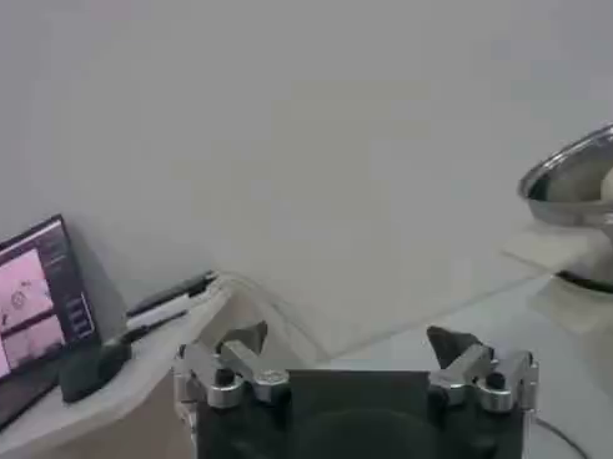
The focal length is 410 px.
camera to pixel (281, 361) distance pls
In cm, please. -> I'd estimate 78.6 cm.
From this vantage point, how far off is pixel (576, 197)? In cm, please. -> Pixel (576, 197) sits about 42.0 cm away.
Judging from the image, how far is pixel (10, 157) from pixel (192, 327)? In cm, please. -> I get 52.0 cm.
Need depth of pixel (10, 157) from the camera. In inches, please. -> 31.4 in from the camera.
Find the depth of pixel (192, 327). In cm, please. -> 59.6 cm.
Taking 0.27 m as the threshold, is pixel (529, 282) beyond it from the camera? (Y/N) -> Y.
